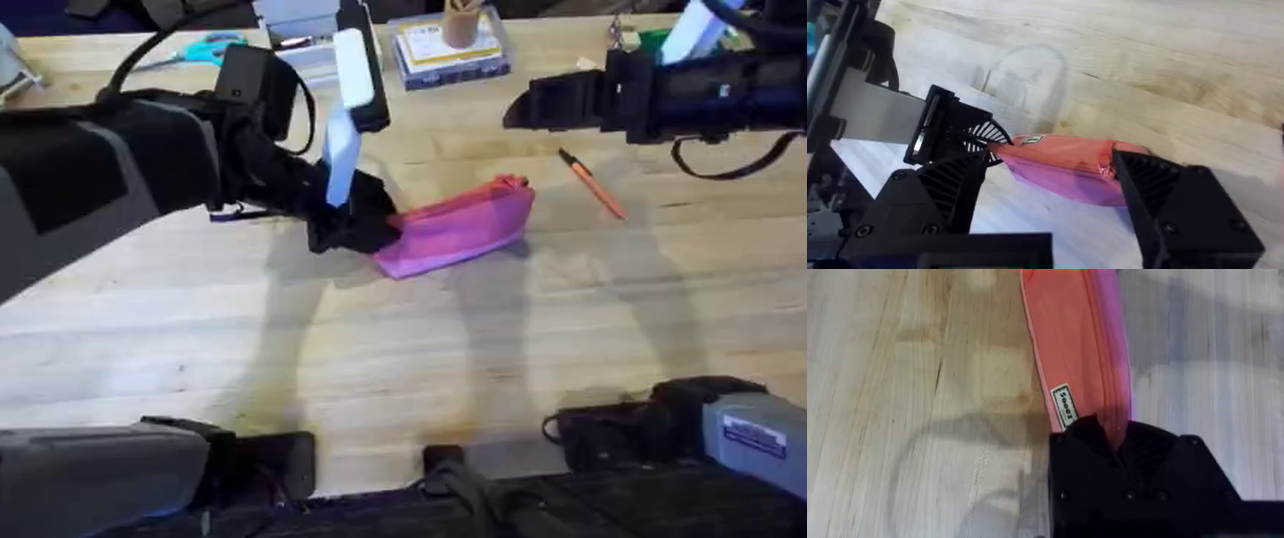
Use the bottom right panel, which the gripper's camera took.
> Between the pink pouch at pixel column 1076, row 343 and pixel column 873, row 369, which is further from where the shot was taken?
Pixel column 873, row 369 is farther.
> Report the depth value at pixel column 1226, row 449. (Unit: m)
I'd estimate 0.272 meters.
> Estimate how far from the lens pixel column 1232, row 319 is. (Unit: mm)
Around 301 millimeters.
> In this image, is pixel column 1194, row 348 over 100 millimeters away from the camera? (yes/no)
yes
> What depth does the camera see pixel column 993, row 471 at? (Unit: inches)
Approximately 9.9 inches.
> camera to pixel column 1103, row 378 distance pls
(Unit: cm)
Roughly 17.7 centimeters from the viewpoint.
